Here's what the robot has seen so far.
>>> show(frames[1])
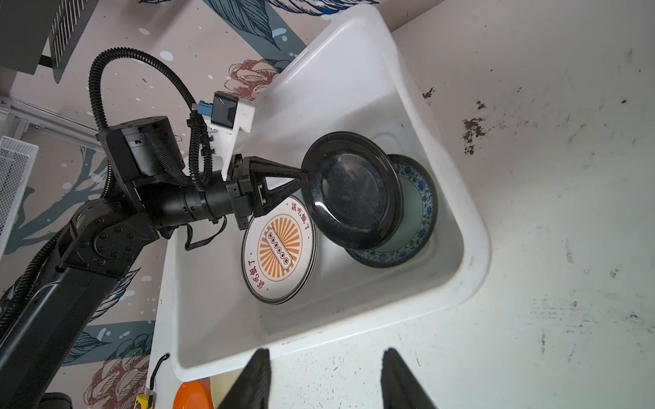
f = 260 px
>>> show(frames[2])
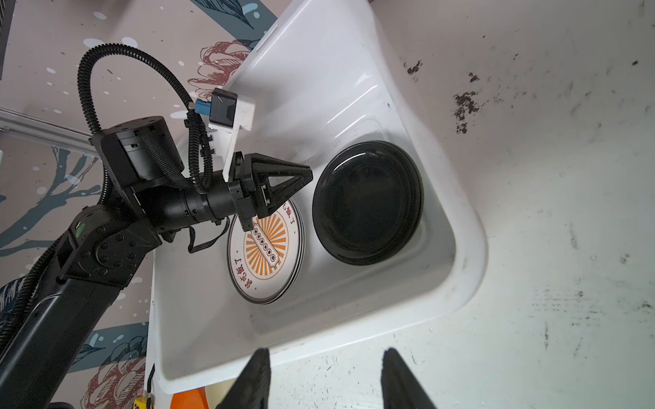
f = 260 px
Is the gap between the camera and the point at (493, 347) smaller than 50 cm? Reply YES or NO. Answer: YES
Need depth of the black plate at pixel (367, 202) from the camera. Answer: 34.2 cm
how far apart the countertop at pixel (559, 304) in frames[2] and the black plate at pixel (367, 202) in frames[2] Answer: 20.7 cm
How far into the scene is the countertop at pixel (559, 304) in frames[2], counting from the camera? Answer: 23.1 cm
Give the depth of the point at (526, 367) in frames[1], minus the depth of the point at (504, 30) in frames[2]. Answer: -4.0 cm
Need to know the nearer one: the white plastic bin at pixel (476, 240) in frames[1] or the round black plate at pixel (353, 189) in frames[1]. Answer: The white plastic bin
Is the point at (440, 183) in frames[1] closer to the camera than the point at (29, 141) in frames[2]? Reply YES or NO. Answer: YES
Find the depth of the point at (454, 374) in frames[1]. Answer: 28.7 cm
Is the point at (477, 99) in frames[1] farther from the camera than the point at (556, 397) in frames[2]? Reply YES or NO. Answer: YES
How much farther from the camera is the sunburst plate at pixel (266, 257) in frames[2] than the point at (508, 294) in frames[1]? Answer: 15.7 cm
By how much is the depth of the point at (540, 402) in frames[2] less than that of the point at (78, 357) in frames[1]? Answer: 40.6 cm
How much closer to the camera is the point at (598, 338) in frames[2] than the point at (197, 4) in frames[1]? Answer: 22.3 cm
